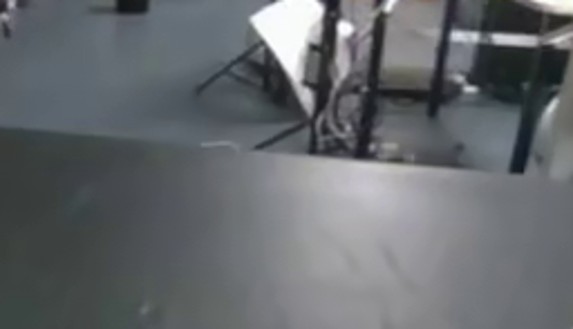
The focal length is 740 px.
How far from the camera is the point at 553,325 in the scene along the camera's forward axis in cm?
44.3

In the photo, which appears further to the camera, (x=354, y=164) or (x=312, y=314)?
(x=354, y=164)

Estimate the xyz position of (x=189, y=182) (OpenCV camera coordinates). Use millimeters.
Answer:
(-77, 14, 571)

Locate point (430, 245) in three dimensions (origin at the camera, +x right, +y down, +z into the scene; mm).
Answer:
(94, 55, 518)

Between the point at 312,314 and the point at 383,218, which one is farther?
the point at 383,218

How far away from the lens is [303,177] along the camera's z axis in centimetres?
60.1

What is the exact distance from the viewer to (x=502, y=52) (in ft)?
13.026

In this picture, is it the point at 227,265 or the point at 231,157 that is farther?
the point at 231,157

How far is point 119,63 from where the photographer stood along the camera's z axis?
3.930 meters

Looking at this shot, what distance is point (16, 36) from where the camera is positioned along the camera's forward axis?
14.054 feet

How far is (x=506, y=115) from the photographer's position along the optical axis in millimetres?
3583

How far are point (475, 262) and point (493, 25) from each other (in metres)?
3.632

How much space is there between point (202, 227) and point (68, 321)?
13.8 cm

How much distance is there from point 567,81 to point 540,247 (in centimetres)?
125.4

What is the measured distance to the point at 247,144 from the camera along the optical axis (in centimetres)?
295.3

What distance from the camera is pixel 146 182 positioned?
1.852 feet

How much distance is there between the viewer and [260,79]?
3.814m

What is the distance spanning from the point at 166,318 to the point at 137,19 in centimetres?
481.2

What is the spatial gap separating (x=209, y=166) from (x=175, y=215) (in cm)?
9.3

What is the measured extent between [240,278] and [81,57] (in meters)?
3.747

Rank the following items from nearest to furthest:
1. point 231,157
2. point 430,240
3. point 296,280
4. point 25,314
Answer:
point 25,314, point 296,280, point 430,240, point 231,157

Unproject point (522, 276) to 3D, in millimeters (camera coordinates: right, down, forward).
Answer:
(145, 71, 491)

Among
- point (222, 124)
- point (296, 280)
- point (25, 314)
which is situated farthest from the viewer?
point (222, 124)
